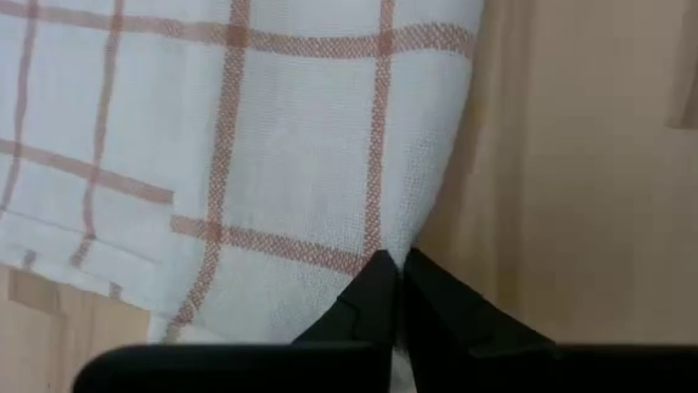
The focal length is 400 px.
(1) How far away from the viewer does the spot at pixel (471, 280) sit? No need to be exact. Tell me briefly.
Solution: About 11 centimetres.
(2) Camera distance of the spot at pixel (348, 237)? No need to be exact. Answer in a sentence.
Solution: I'd say 12 centimetres.
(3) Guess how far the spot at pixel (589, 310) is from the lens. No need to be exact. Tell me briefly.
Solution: Roughly 10 centimetres.
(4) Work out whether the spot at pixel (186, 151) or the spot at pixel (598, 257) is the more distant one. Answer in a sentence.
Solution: I'd go with the spot at pixel (186, 151).
